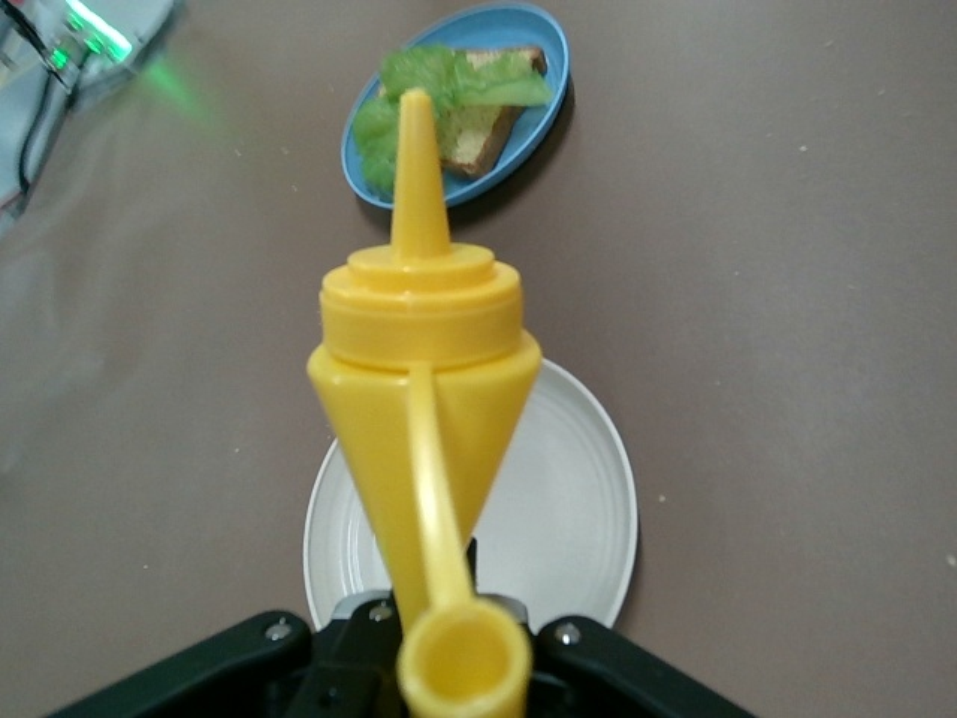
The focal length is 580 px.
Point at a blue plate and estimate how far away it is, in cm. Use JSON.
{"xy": [489, 26], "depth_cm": 48.7}
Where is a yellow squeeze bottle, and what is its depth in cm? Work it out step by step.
Pixel: (423, 367)
Edges: (338, 439), (531, 384)
Span in the image = √((531 − 338)² + (439 − 384)²) = 201 px
Real span ≈ 4.0 cm
Depth = focal length × real span / span in the image = 580 × 4.0 / 201 = 11.5 cm
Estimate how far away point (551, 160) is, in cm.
41.5
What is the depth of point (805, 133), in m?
0.335
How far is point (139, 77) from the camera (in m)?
0.859
